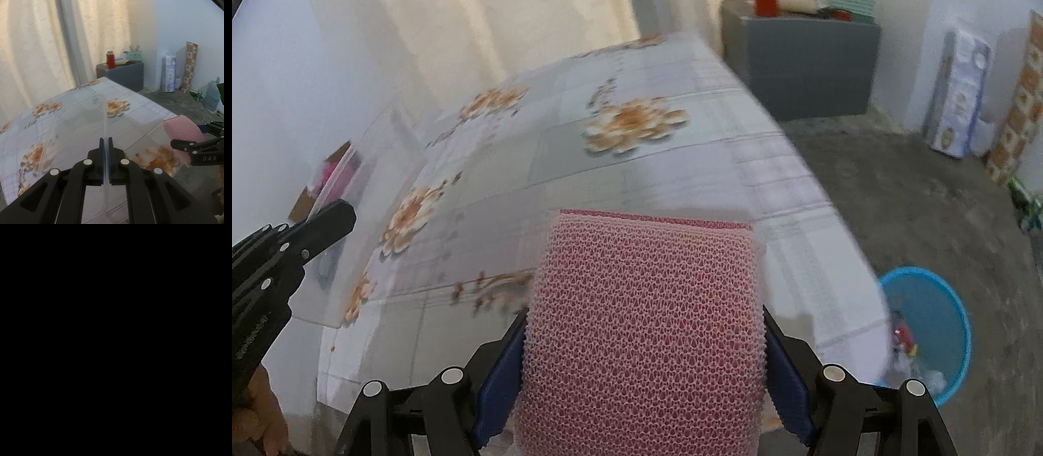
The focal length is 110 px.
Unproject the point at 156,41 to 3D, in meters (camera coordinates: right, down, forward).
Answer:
(0.539, -0.822, 0.958)

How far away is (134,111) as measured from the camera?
347 mm

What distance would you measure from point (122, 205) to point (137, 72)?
1234mm

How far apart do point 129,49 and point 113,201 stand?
1.42 meters

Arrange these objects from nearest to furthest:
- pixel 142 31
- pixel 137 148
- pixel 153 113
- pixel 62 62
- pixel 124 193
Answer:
pixel 124 193, pixel 137 148, pixel 153 113, pixel 62 62, pixel 142 31

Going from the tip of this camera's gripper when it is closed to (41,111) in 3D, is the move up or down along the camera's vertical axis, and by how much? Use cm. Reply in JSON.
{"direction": "up", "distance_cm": 4.6}

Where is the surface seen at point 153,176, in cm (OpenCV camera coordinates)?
(3.1, 4.6, 6.2)

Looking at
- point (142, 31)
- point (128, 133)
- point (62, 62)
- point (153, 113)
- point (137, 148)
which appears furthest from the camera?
point (142, 31)

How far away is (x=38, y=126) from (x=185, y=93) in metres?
1.73

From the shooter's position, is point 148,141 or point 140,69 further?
point 140,69

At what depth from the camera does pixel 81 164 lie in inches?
2.80

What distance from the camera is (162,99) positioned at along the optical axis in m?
1.20

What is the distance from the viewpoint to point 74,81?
1.02m

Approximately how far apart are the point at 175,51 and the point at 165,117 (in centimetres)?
146.7

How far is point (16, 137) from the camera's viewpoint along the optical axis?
0.907 ft

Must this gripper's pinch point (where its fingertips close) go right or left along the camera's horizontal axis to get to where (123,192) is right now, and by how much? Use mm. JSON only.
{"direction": "right", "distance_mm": 35}

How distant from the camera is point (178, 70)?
4.355ft

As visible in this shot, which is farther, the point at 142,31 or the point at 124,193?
the point at 142,31

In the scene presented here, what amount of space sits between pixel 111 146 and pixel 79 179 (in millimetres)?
47

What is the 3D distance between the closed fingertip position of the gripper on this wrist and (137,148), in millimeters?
138

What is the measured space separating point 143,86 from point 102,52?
2.191ft

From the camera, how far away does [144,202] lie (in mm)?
40

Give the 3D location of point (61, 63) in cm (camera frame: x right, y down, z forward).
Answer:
(-46.4, -45.8, 83.8)

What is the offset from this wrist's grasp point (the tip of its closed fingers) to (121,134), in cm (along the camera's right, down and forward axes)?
(3.7, 2.0, 14.8)

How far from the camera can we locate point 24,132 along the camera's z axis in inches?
11.79

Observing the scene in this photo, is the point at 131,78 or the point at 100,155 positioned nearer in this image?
the point at 100,155

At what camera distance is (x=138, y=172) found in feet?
0.22
